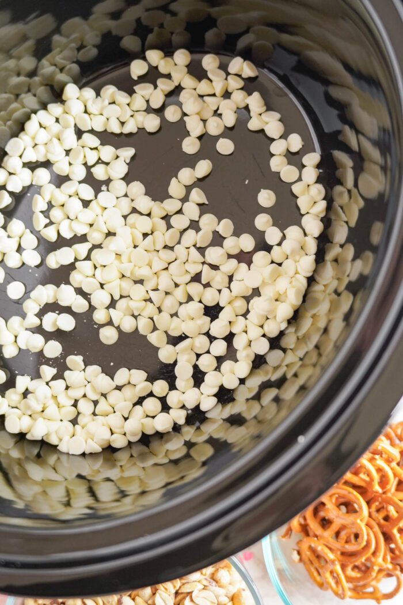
**Is the pretzel at (340,519)'s width bigger than 20 millimeters? Format: JSON**
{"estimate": true}

**What would a ruler say the twisted pretzel at (323,567) is, lengthwise in mm? Format: JSON**
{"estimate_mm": 45}

